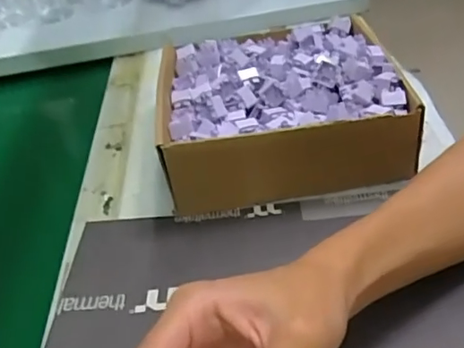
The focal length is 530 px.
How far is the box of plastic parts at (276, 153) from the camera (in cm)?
49.3
